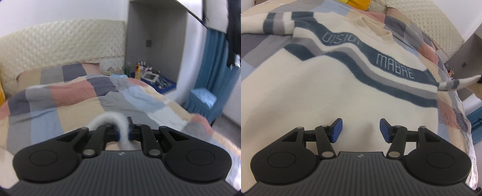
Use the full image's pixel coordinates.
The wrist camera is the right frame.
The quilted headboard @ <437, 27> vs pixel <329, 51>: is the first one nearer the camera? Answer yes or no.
No.
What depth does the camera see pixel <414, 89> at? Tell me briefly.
From the lens, pixel <414, 89> is about 304 millimetres away.
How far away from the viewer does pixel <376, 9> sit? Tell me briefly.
The range from the camera to pixel <376, 9> is 792 millimetres.
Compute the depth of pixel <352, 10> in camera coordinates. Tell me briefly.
The camera sees pixel <352, 10> at a depth of 544 millimetres.
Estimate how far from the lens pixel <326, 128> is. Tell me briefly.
The image puts pixel <326, 128> at a depth of 101 millimetres.
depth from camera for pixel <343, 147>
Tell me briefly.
The distance from the camera to pixel <343, 147> is 143 millimetres.
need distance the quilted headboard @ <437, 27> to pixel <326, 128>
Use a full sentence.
Pixel <326, 128> lies at a distance from the quilted headboard @ <437, 27> of about 1309 millimetres.
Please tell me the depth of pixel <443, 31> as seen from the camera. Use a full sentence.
The estimated depth of pixel <443, 31> from the camera is 838 millimetres.
